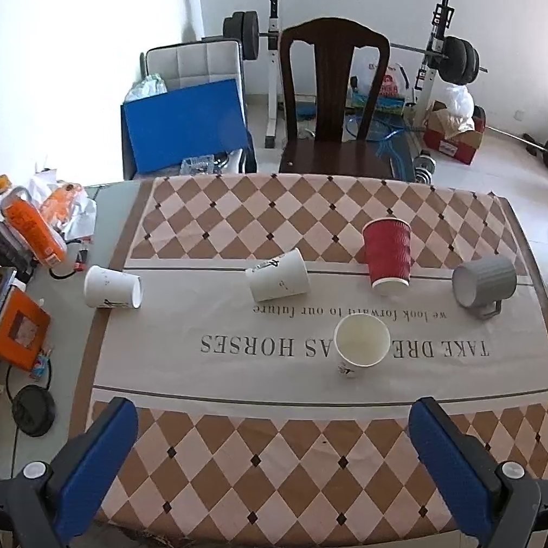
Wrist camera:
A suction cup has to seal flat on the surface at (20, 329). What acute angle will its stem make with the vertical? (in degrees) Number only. 89
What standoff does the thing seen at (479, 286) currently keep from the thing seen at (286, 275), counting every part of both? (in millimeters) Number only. 266
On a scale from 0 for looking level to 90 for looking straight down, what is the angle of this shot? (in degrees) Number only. 56
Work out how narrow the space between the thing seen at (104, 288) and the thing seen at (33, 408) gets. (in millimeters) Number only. 167
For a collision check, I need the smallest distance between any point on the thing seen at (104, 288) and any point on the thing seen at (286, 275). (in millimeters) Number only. 182
